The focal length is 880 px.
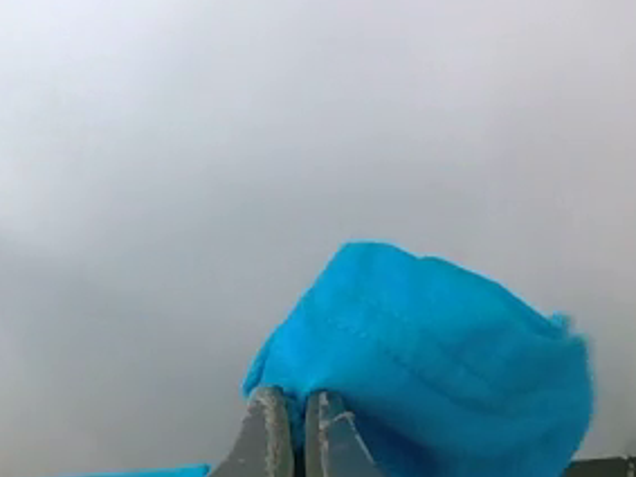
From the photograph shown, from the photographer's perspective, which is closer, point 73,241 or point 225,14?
point 225,14

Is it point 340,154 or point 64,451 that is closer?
point 340,154

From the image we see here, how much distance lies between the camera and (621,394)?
2.037 ft

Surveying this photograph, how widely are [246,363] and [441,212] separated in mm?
220

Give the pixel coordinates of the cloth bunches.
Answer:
(425,370)

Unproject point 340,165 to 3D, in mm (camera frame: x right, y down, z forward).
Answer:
(12, -40, 493)

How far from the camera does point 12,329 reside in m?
0.668

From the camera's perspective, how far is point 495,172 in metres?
0.482

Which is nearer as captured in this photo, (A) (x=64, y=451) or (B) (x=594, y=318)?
(B) (x=594, y=318)

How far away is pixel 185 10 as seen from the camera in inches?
17.03

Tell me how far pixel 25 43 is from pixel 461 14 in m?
0.223

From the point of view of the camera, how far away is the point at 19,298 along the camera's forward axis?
0.635 m

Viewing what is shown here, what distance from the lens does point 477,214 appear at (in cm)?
50.7

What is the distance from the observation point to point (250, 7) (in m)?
0.426

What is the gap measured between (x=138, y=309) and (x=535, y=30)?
0.343 m

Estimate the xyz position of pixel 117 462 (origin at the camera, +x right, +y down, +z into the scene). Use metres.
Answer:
(-0.189, 0.211, 0.816)

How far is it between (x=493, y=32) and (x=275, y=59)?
0.107m

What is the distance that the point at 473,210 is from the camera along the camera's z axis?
0.505 metres
